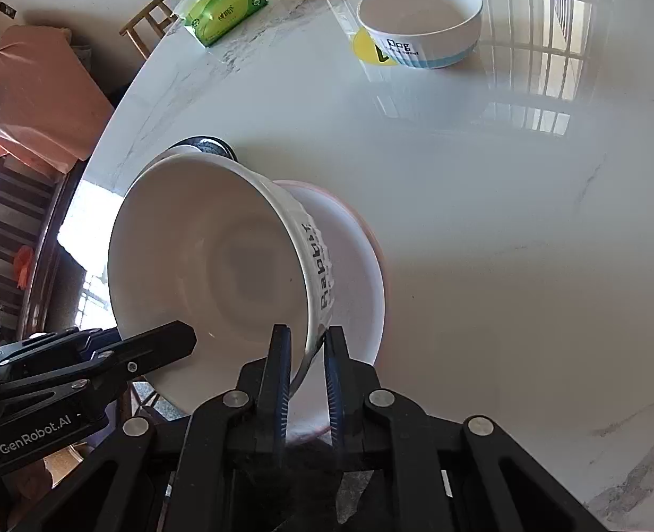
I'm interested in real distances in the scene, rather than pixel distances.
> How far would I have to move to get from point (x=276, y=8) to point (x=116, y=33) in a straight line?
approx 182.6 cm
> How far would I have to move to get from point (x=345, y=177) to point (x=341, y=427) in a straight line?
approx 21.9 cm
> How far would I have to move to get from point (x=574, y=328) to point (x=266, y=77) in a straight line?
approx 39.4 cm
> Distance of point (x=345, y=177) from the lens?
The camera is 26.1 cm from point (x=345, y=177).
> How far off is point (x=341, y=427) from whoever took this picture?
It's about 7.3 cm away.
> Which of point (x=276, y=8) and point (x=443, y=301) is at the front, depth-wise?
Point (x=443, y=301) is closer to the camera.
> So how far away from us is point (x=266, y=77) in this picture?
Close to 34.0 cm.
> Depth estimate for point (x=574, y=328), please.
I'd estimate 16.6 cm.
